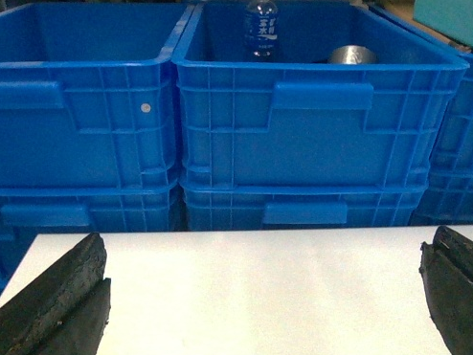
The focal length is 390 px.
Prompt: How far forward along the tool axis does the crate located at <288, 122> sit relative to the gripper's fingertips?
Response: 12.6 inches

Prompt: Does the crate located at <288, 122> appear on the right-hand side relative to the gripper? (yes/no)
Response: yes

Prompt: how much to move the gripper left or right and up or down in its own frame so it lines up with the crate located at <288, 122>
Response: 2.1 inches to the right / 4.4 inches down

